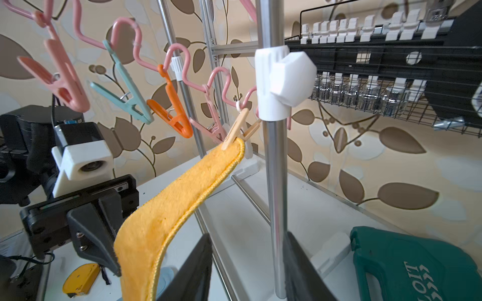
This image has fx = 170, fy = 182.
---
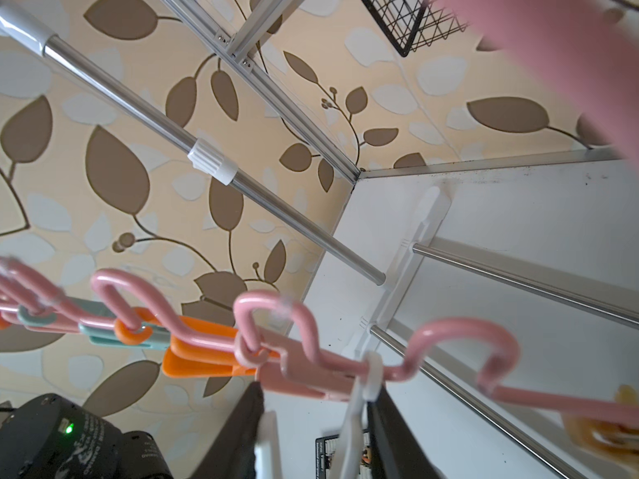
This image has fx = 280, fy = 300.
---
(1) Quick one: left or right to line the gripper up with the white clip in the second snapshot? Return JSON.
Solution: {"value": "left"}
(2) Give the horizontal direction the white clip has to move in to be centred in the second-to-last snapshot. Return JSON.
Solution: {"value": "left"}
